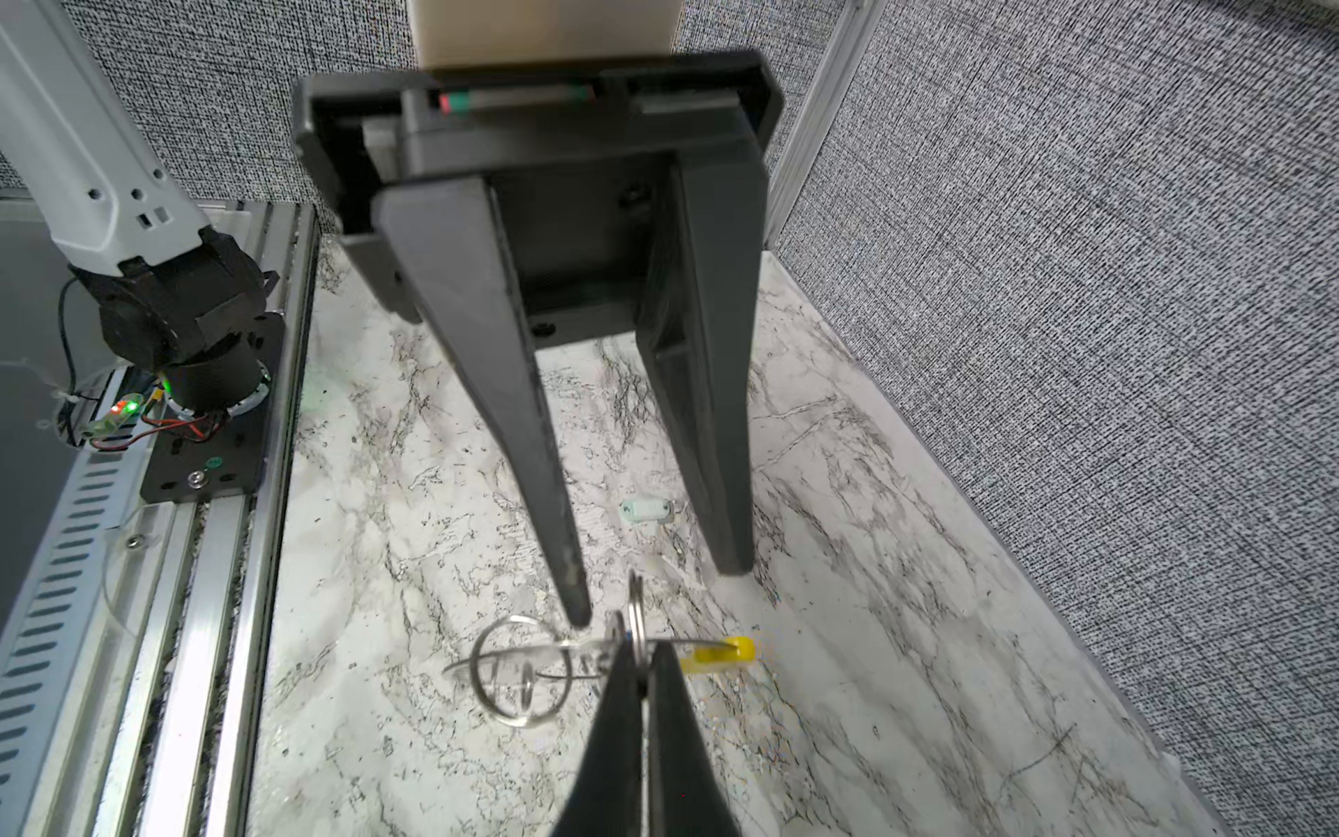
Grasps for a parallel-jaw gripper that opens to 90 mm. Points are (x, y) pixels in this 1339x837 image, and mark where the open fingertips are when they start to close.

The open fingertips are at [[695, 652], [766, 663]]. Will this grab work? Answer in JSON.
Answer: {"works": false, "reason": "finger_hits_object"}

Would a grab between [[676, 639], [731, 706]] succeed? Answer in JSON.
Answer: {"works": true}

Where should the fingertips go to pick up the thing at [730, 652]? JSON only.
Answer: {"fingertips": [[704, 635], [730, 695]]}

